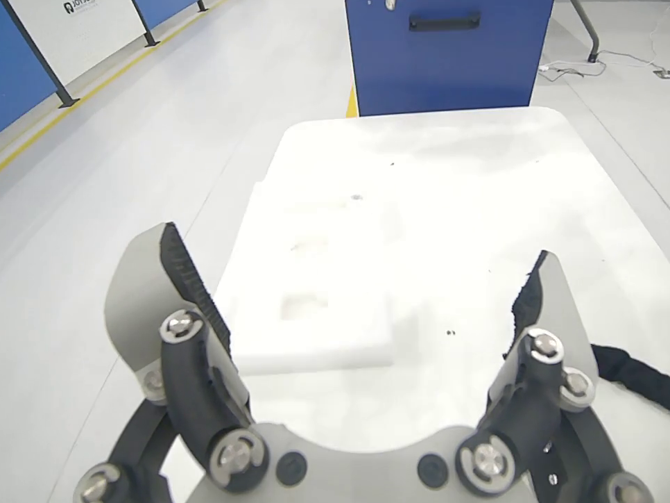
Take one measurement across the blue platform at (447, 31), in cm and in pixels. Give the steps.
True size: about 40.3 cm
Endpoints: (350, 38), (547, 24)
Apparent size = sqrt((547 - 350)^2 + (38 - 24)^2) = 197 px
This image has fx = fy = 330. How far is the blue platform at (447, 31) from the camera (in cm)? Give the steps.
Distance from the camera = focal length * true size / apparent size = 330 * 40.3 / 197 = 67.5 cm
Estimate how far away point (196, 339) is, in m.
0.084
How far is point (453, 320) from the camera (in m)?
0.386
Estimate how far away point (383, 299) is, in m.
0.371
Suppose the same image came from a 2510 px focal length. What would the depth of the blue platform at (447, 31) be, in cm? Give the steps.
Distance from the camera = focal length * true size / apparent size = 2510 * 40.3 / 197 = 513.5 cm
